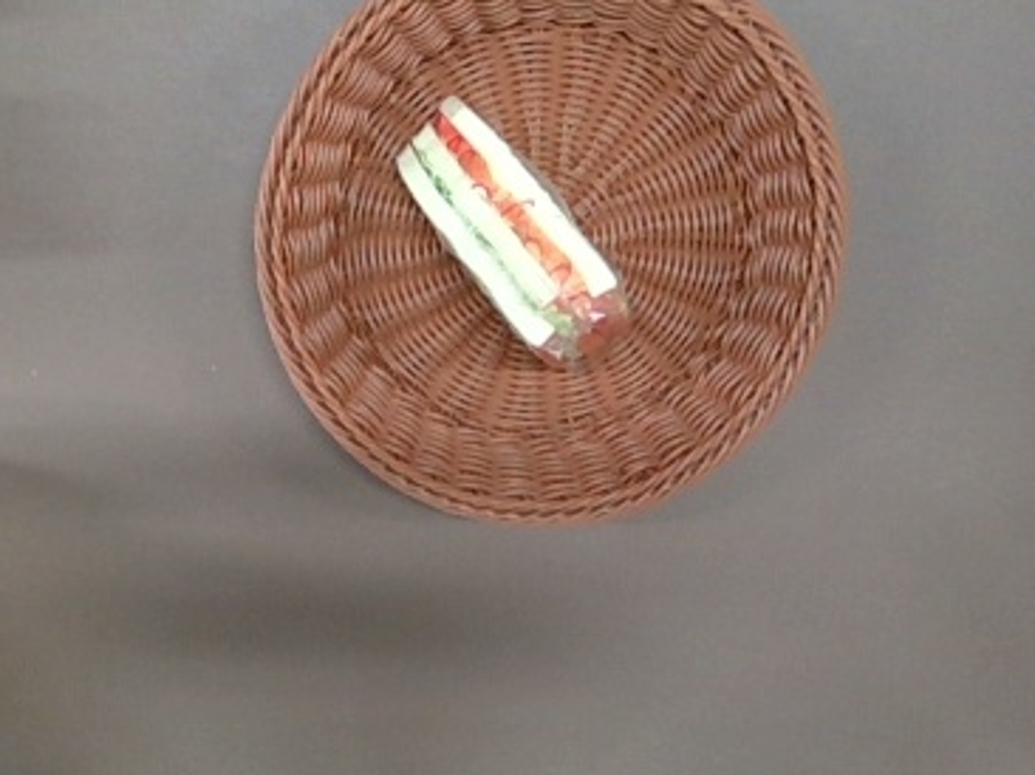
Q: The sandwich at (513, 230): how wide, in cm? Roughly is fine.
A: Approximately 5 cm
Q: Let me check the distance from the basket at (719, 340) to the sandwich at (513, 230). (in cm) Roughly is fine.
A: Approximately 15 cm
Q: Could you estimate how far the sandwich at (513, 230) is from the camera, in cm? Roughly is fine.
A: Approximately 51 cm
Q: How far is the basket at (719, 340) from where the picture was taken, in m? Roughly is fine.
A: Approximately 0.59 m
